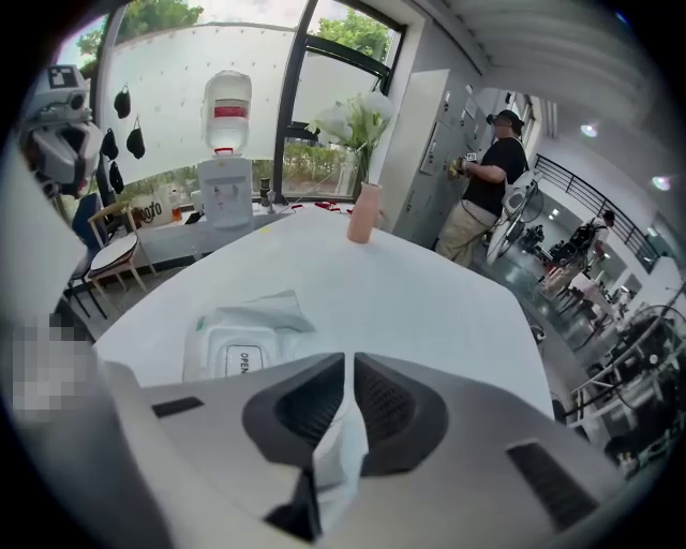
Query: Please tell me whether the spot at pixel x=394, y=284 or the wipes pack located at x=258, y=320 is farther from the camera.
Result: the spot at pixel x=394, y=284
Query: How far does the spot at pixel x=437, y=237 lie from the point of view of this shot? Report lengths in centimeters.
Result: around 199.3 cm
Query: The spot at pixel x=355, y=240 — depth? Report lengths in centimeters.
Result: around 38.8 cm
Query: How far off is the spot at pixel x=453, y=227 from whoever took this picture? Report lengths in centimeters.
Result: around 123.2 cm
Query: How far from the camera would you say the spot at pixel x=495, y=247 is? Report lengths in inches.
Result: around 40.1 in
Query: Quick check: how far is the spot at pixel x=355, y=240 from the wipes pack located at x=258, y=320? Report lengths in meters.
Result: around 0.289 m
